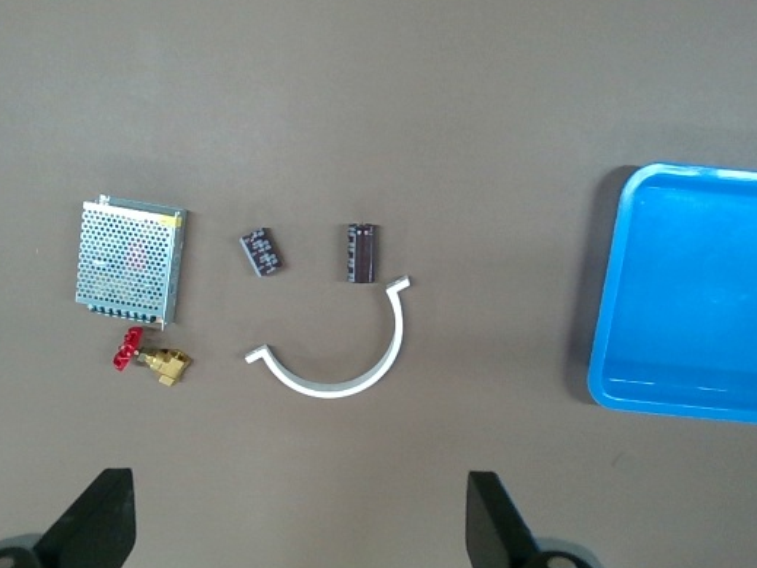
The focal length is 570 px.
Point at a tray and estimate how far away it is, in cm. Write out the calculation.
Location: (696, 339)
Edge pixels: (691, 415), (713, 168)
Apparent size = sqrt((713 - 691)^2 + (415 - 168)^2) = 248 px
Physical size ≈ 26.1 cm
Depth = focal length * physical size / apparent size = 570 * 26.1 / 248 = 60.0 cm
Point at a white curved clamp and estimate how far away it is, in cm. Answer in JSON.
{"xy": [362, 383], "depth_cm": 62.4}
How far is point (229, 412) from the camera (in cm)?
66.2
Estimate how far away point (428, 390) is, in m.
0.65
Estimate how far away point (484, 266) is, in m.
0.62
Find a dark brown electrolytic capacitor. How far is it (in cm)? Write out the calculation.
Location: (362, 234)
Edge pixels: (361, 224), (361, 282)
Apparent size = 282 - 224 = 58 px
Physical size ≈ 6.2 cm
Depth = focal length * physical size / apparent size = 570 * 6.2 / 58 = 60.9 cm
